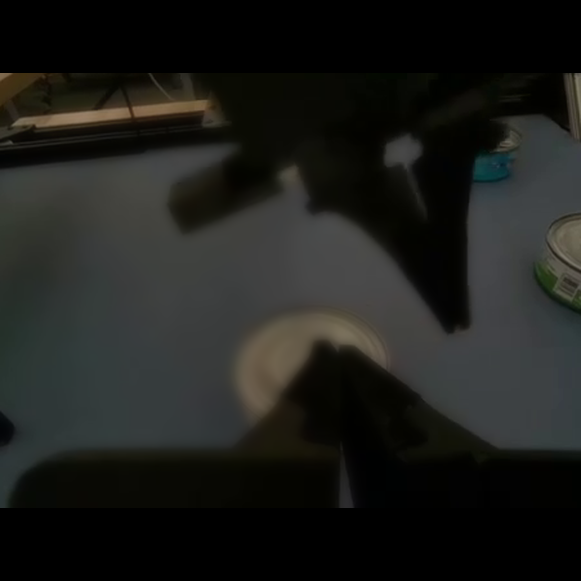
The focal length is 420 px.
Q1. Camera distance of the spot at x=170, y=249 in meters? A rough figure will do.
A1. 0.38

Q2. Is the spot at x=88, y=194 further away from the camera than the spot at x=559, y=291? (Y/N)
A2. Y.

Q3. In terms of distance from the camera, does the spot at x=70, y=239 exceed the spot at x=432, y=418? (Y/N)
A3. Y.

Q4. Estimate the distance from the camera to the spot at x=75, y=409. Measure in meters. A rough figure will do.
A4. 0.26

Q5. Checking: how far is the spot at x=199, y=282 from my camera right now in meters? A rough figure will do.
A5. 0.34

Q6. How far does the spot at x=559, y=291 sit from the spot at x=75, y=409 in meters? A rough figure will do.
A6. 0.32

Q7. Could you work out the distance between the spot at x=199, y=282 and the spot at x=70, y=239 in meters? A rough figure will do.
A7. 0.15

